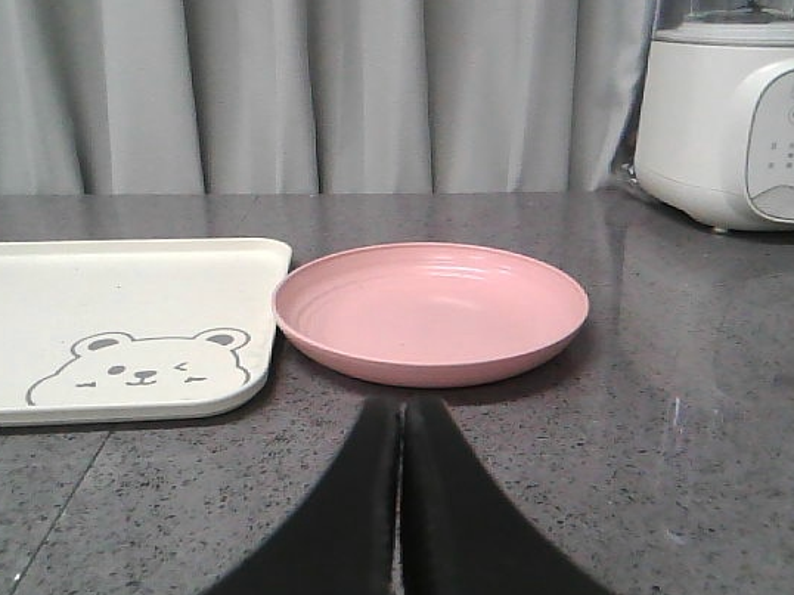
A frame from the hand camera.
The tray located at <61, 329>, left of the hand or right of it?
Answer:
Should be left.
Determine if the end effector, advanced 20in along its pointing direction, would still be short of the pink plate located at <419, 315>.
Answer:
No.
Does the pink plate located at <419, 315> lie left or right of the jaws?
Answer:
Looks like right.
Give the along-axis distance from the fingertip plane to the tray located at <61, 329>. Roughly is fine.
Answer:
Approx. 32cm.
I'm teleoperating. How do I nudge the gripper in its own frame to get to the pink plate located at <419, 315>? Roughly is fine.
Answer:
Move the gripper 1cm to the right, 13cm down and 34cm forward.
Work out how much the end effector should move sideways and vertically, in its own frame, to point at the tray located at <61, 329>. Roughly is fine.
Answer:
To center the tray located at <61, 329> on the tool axis, the gripper moves 21cm to the left and 13cm down.
